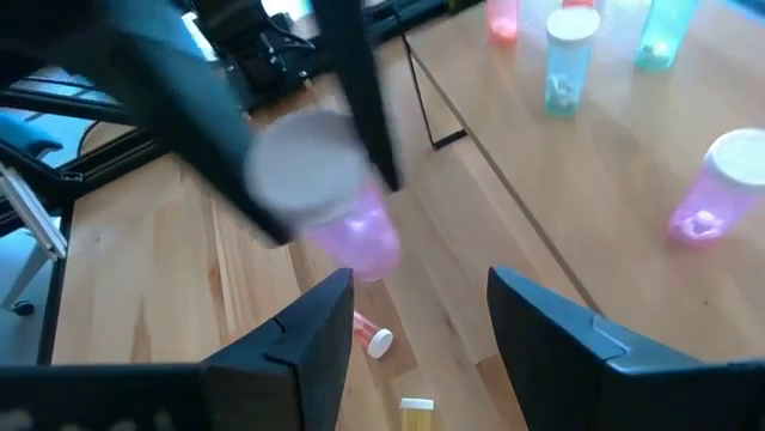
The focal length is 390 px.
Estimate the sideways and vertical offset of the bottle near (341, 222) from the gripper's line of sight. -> 2cm to the left, 2cm up
